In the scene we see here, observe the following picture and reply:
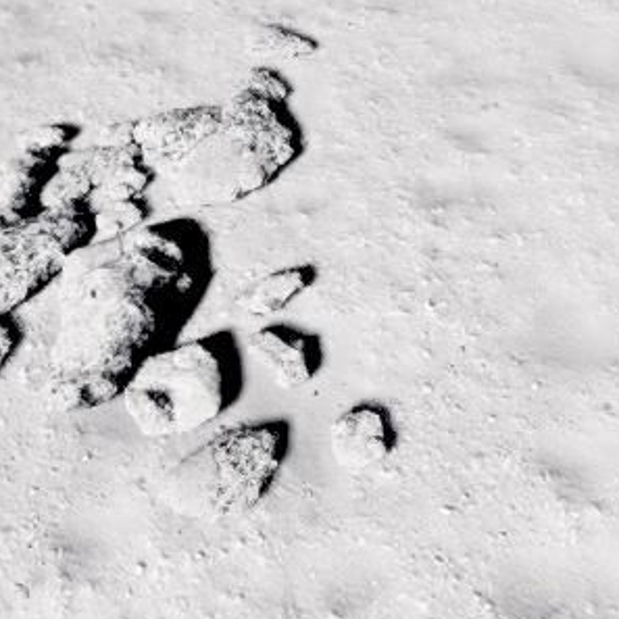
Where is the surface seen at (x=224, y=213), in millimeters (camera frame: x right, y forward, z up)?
(-1013, 7849, 1122)

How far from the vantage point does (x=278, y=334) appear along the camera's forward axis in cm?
676

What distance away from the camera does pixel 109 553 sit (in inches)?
223

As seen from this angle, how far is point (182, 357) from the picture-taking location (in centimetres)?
641

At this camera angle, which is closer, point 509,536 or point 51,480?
point 509,536

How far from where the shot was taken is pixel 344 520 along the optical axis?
18.4 ft

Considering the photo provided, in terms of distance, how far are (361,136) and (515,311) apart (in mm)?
3143

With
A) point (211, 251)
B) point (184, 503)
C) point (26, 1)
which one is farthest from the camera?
point (26, 1)

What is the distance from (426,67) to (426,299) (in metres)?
3.94

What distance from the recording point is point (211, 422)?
6.28m

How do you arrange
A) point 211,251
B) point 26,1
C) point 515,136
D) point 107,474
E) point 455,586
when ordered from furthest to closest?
point 26,1 > point 515,136 > point 211,251 > point 107,474 > point 455,586

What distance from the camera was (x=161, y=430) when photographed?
610 centimetres

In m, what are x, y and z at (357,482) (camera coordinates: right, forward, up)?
(0.41, 5.78, -1.51)

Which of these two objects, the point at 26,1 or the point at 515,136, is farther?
the point at 26,1

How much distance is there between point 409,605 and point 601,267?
12.6ft

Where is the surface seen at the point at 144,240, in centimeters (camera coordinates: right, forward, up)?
(-178, 718, 74)

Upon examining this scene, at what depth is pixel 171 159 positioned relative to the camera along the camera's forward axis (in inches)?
326

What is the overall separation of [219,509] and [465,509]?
207 centimetres

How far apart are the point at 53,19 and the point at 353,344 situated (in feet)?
27.1

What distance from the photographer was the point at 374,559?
5.40 meters

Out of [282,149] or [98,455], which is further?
[282,149]

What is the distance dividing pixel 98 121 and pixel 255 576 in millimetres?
6567

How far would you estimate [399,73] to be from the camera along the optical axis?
29.9ft
